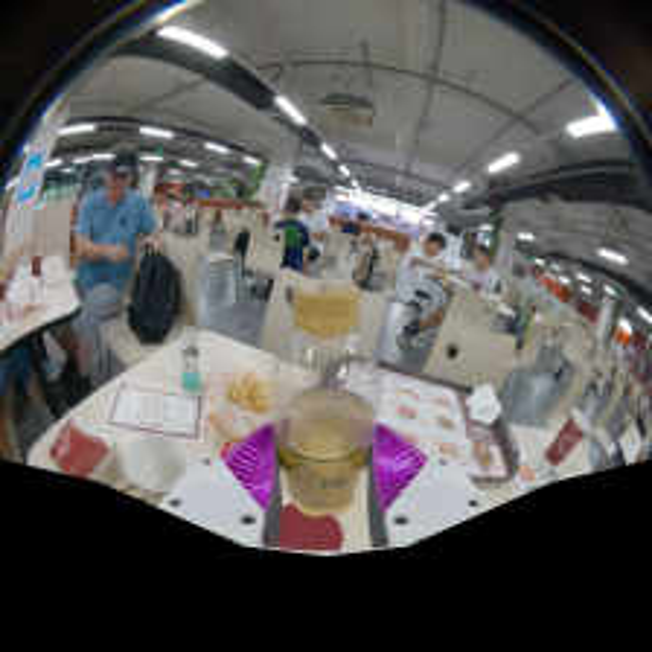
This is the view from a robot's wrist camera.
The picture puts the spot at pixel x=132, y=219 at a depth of 993 mm.
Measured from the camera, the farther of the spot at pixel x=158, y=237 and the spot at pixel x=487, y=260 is the spot at pixel x=487, y=260.
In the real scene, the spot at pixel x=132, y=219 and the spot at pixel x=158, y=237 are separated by 224 mm, point to point.
